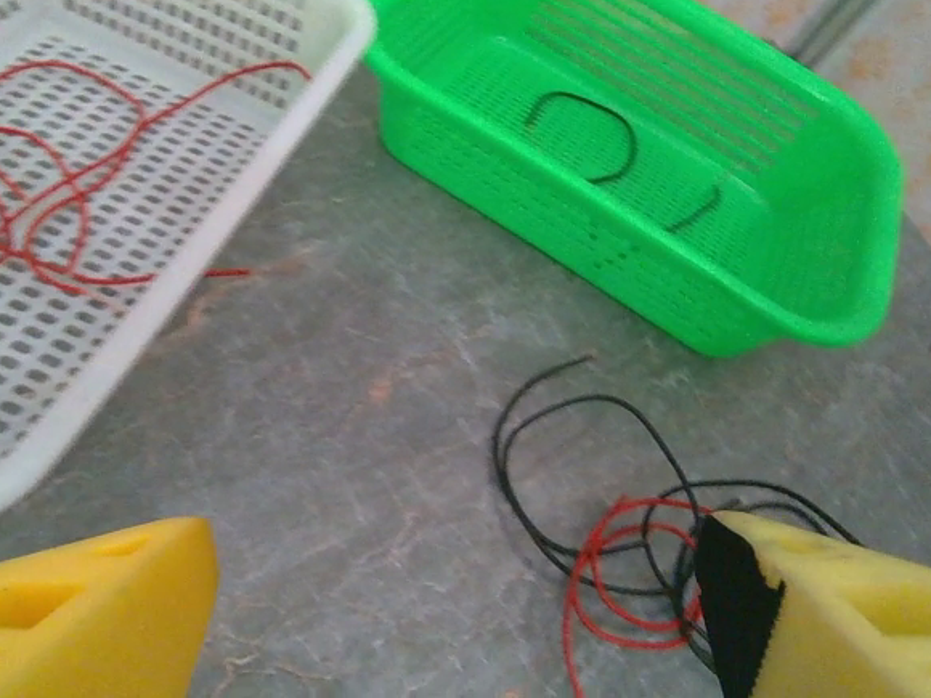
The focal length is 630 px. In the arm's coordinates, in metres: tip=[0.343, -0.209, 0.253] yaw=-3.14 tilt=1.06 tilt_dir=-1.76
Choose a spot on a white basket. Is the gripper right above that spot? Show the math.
White basket: at (164, 8)
Going straight down, the gripper lands at: (289, 663)
Offset right in the image: about -0.134 m
Offset up in the image: about 0.366 m
Image right, in the arm's axes = (cos(yaw), sin(yaw)) = (cos(-3.14), sin(-3.14)) = (-1.000, -0.002)
Image up, in the arm's axes = (-sin(yaw), cos(yaw)) = (0.002, -1.000)
Move = offset right * image right + offset up * image up = -0.134 * (-1.000, -0.002) + 0.366 * (0.002, -1.000) = (0.135, -0.366) m
Target = tip + move = (0.343, -0.209) + (0.135, -0.366) = (0.478, -0.575) m
Distance to move = sqrt(0.135^2 + (-0.366)^2) = 0.390 m
Lined up (within 0.02 m)? 0.390 >= 0.02, so no
